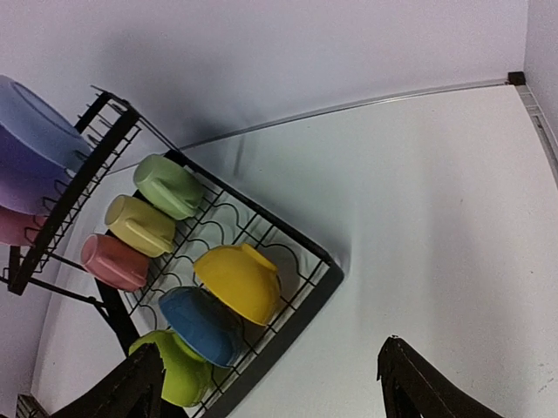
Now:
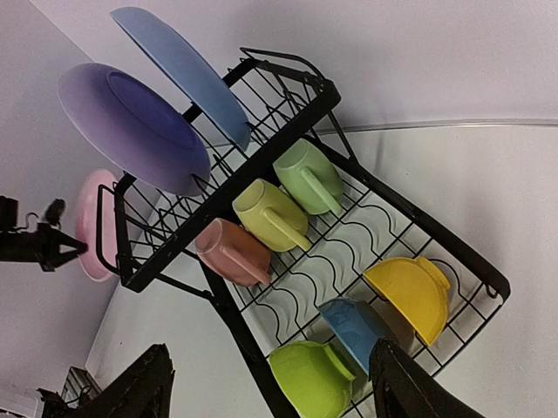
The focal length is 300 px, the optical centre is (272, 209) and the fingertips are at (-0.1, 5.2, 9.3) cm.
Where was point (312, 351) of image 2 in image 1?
[160, 339]
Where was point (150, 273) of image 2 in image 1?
[23, 277]
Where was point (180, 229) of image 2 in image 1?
[36, 239]
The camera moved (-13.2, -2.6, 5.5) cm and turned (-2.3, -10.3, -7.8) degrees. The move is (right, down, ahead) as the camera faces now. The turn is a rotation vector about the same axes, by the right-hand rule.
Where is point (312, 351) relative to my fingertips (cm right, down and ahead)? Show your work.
Same point in image 1: (160, 339)
Lens distortion: too large to triangulate
Depth by eye ≈ 28.7 cm
Right of the camera ≈ 4.2 cm
Down from the camera ≈ 14.8 cm
From the fingertips = (right, down, depth) − fingertips = (4.2, 14.8, 28.7) − (-0.1, 5.2, 9.3) = (4.3, 9.6, 19.4) cm
Between the fingers? no
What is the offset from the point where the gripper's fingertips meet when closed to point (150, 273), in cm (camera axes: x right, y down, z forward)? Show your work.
Same point in image 1: (23, 277)
Lens distortion: too large to triangulate
Depth by eye ≈ 24.8 cm
Right of the camera ≈ -10.9 cm
Down from the camera ≈ 5.6 cm
From the fingertips = (right, down, depth) − fingertips = (-10.9, 5.6, 24.8) − (-0.1, 5.2, 9.3) = (-10.8, 0.4, 15.5) cm
Between the fingers? no
